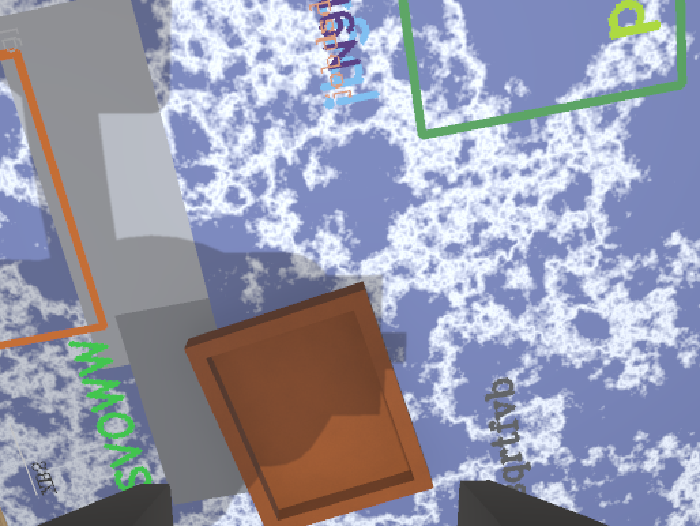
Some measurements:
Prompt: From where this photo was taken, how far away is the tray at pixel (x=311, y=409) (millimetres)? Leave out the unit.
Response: 320

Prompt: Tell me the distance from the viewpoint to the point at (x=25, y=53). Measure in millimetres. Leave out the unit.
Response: 267

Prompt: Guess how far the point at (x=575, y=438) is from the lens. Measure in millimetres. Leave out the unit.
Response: 336

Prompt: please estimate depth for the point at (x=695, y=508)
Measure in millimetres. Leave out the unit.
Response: 352

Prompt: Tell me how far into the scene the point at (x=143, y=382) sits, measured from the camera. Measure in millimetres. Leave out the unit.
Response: 315

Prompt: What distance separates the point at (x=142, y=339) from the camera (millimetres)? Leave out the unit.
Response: 308

